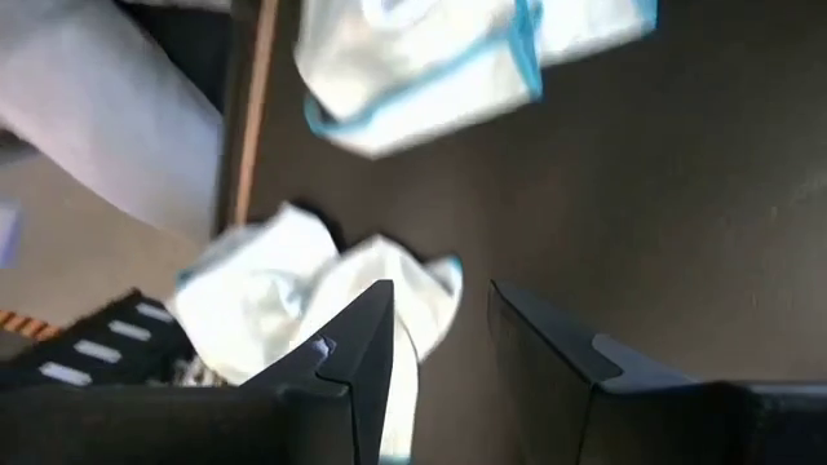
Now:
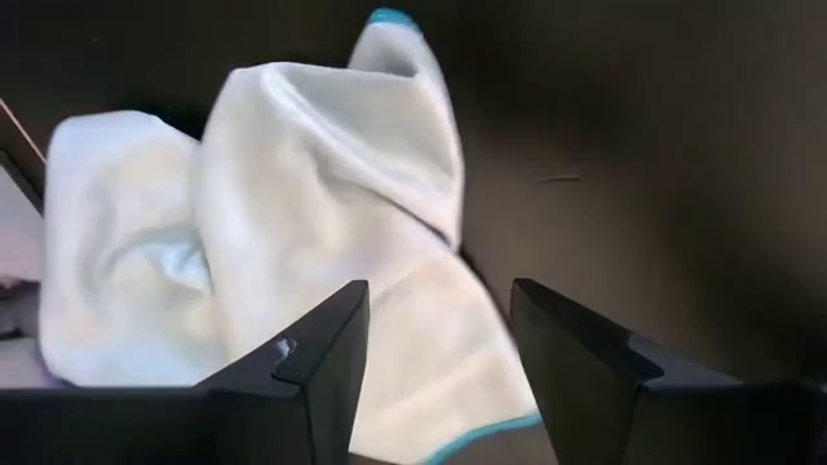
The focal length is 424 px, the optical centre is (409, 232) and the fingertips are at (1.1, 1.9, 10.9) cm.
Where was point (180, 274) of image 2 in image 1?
[288, 304]
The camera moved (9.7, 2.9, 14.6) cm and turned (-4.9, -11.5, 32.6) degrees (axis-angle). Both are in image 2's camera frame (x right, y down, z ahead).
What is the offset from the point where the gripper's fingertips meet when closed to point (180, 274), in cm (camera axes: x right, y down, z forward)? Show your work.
In image 1: (288, 304)
Lens distortion: small
Without the rotation = (288, 304) rotated by (4.9, 11.5, -32.6) degrees = (418, 296)
Shift in x = 418 − 180 = 238 px
Pixels from centre = 418 − 409 = 9 px
Depth = (focal length × move right − pixels from centre × move ahead) ÷ shift = (424 × 9.7 − 9 × 14.6) ÷ 238 = (4112.8 − 131.4) ÷ 238 = 3981.4 ÷ 238 = 16.7 cm
Right of the camera = (x − centre x) × depth ÷ focal length = (180 − 409) × 16.7 ÷ 424 = -9.0 cm
Down from the camera = (y − centre y) × depth ÷ focal length = (274 − 232) × 16.7 ÷ 424 = 1.7 cm
From the fingertips = (right, down, depth) − fingertips = (-9.0, 1.7, 16.7) − (1.1, 1.9, 10.9) = (-10.1, -0.2, 5.8) cm
Between the fingers? no
